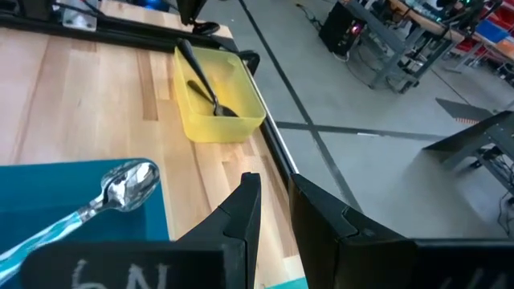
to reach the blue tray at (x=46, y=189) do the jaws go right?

no

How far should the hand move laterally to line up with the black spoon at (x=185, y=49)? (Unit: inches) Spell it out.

five inches to the left

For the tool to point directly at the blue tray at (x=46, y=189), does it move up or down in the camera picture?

down

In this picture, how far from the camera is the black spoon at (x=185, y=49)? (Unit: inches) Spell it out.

nineteen inches

